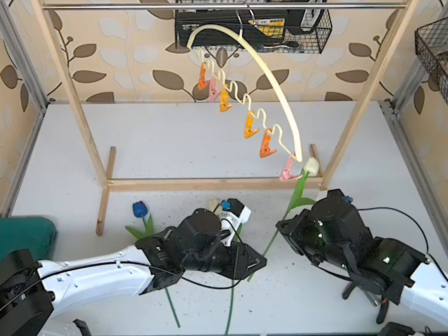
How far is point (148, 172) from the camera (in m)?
1.064
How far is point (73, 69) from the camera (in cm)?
115.3
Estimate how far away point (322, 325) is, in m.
0.811
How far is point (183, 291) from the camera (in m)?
0.855
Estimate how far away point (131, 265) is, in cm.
56.4
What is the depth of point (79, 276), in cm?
49.9
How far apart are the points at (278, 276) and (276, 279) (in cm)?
0.8
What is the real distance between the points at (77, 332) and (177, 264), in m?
0.223
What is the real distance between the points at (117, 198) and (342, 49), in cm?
77.9
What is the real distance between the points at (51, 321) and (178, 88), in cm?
86.6
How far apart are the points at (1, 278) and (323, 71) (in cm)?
103.1
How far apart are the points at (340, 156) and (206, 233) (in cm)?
44.6
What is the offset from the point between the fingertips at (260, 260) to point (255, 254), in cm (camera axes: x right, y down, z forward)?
-1.7, -2.3, -3.6
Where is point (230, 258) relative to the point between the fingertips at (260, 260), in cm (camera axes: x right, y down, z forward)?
-6.8, -2.7, -7.4
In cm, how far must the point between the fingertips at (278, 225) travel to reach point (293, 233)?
11.1
